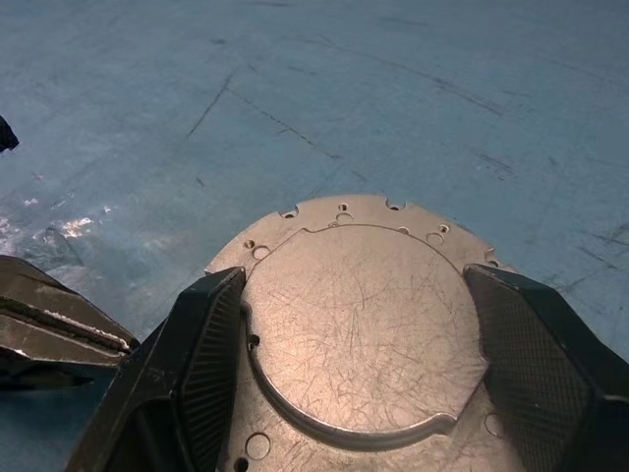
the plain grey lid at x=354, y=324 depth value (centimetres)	9.2
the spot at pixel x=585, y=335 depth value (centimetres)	6.7
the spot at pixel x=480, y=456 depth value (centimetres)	7.8
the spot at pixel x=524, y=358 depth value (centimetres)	7.5
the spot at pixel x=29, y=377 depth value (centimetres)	10.0
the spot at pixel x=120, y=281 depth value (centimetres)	15.7
